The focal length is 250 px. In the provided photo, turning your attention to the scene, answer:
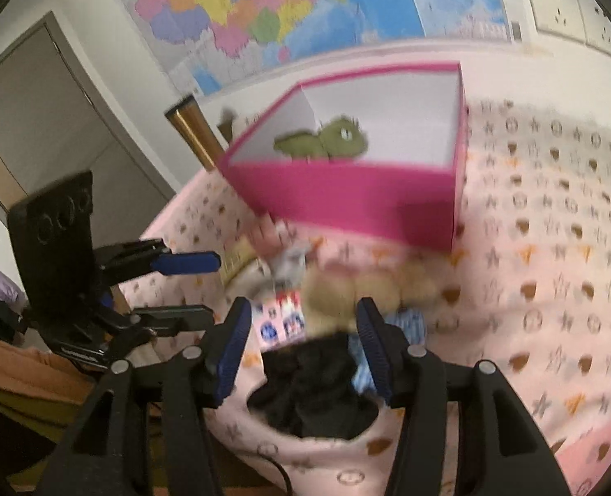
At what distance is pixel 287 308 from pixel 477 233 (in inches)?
7.98

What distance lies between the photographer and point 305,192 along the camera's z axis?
0.257 metres

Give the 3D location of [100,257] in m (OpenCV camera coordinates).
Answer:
(-0.184, 0.010, 0.173)

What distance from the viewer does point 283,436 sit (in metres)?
0.172

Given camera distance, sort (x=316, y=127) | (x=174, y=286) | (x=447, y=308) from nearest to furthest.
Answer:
(x=447, y=308), (x=174, y=286), (x=316, y=127)

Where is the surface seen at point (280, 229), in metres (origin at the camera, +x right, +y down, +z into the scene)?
(-0.033, -0.024, 0.335)

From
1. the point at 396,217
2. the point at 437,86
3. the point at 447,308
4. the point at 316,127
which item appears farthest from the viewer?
the point at 316,127

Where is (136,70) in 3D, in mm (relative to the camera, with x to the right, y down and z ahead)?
(-671, -699, 643)

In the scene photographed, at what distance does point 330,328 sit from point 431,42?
0.393 metres

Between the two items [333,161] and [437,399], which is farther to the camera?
[333,161]

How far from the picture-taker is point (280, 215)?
33.8cm

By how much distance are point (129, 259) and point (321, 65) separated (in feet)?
1.430

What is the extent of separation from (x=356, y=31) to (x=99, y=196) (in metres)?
1.483

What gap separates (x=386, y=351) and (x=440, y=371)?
0.065 ft

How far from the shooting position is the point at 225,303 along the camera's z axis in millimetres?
296

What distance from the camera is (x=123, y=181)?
116.5cm

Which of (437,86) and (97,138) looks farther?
(97,138)

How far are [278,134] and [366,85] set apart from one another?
0.168 meters

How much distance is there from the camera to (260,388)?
0.184 metres

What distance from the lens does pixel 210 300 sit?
1.012 ft

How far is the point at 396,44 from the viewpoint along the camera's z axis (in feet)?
0.892

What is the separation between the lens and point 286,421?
0.510 ft

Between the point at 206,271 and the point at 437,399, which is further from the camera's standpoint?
the point at 206,271
